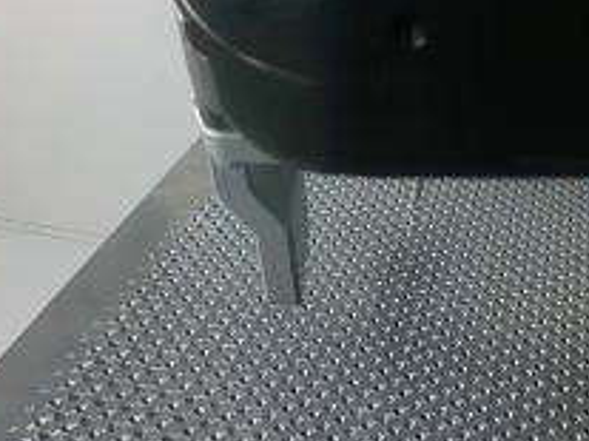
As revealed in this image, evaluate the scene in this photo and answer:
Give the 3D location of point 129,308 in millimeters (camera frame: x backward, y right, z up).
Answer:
(-731, -135, -73)

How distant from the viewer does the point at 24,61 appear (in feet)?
5.87

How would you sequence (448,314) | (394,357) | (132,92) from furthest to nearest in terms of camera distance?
(132,92) → (448,314) → (394,357)

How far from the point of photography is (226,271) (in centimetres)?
77.8

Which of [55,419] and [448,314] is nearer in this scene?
[55,419]

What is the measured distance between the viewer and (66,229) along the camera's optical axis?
2.00m

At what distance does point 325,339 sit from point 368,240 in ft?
0.50

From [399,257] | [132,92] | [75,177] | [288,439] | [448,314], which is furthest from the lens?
[75,177]

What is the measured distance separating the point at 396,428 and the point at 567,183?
42.6cm

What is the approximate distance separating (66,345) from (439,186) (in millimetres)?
420

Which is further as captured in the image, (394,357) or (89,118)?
(89,118)

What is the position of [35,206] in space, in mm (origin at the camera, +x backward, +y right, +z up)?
(-1990, -566, 30)

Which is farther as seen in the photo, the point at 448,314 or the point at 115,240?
the point at 115,240

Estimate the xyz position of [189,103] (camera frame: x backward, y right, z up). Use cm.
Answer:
(-172.3, -20.2, 22.6)

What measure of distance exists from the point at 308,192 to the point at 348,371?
272mm

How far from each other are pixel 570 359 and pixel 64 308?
0.41 m

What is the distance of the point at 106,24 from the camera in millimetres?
1685

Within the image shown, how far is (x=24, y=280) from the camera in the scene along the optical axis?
189.5 centimetres

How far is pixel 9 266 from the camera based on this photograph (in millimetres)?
1934

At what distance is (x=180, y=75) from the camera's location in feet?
5.56

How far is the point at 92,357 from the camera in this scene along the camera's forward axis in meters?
0.68

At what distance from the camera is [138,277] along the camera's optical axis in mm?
767

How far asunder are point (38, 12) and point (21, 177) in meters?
0.40
